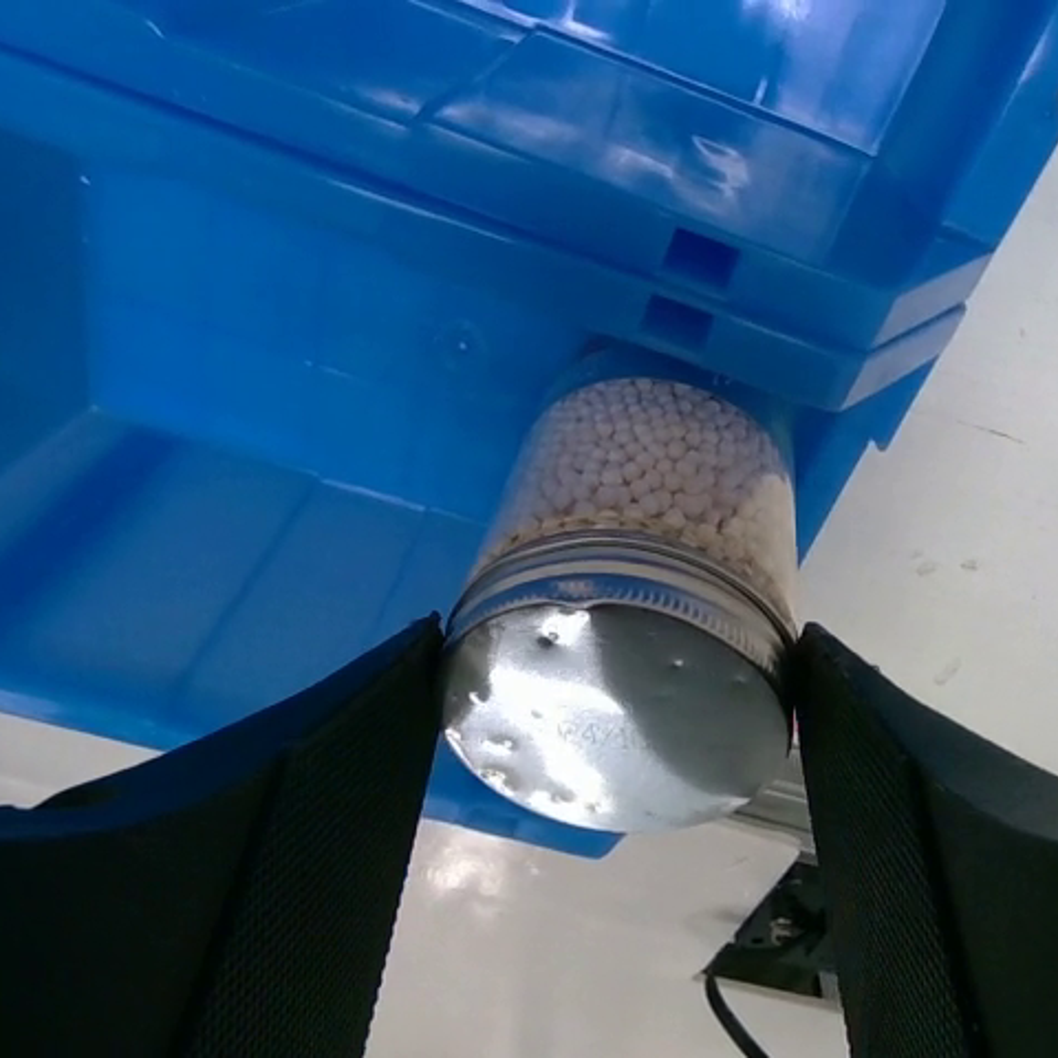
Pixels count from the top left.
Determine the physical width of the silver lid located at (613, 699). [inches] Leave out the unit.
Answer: 2.0
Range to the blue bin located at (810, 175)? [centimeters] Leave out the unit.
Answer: 19.2
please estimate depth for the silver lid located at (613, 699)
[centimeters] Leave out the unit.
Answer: 12.9
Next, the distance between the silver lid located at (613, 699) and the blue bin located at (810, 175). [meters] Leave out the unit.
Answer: 0.129
